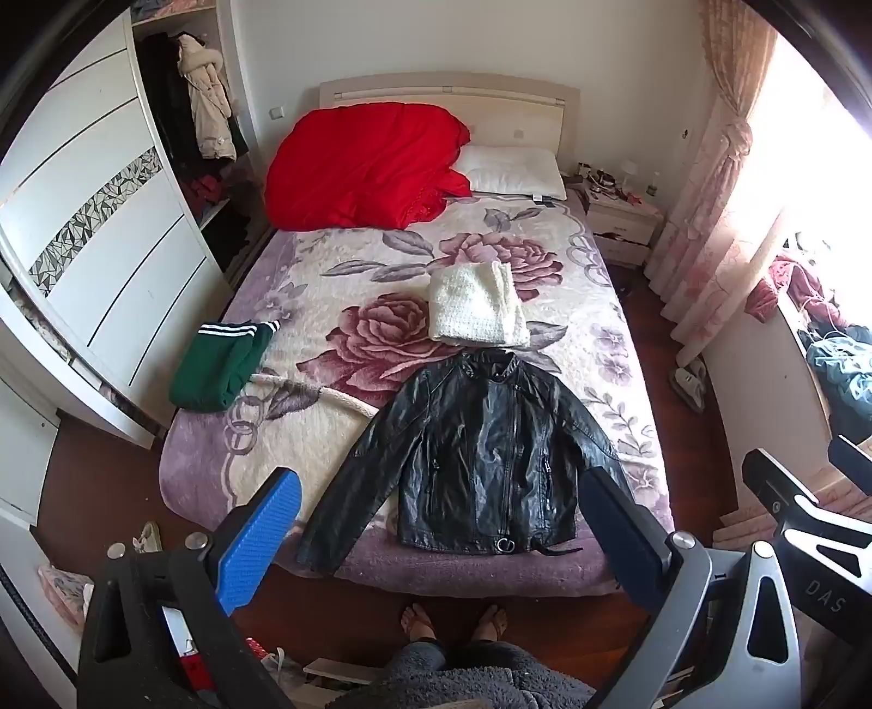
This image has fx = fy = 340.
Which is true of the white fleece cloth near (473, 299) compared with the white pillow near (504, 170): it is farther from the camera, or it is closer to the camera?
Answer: closer
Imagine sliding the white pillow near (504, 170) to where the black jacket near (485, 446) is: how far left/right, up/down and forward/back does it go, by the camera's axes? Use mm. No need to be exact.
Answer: 206 left, 1064 down and 633 back
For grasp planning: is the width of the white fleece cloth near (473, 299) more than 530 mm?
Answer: no
